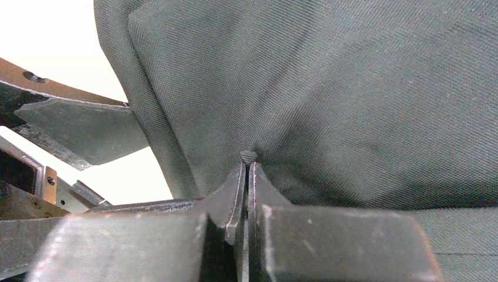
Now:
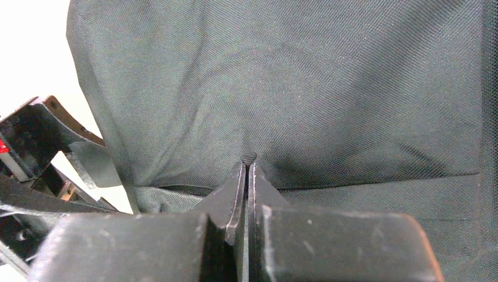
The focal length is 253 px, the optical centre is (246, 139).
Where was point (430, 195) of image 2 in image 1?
out of view
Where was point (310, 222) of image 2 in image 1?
on the gripper
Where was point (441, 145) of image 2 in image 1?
out of view
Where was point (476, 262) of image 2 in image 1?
out of view
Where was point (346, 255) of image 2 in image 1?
on the gripper
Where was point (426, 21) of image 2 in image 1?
out of view
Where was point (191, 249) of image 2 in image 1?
on the gripper
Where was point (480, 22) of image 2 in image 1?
out of view
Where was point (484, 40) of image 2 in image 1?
out of view
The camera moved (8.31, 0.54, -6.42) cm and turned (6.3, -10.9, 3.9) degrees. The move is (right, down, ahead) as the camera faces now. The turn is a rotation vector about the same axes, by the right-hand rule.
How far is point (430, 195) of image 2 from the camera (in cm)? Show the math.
Same point in image 1: out of view, so can't triangulate
Depth ≈ 13.4 cm
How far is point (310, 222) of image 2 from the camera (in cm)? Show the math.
Same point in image 1: it moves with the camera, so can't triangulate
Depth ≈ 3.4 cm
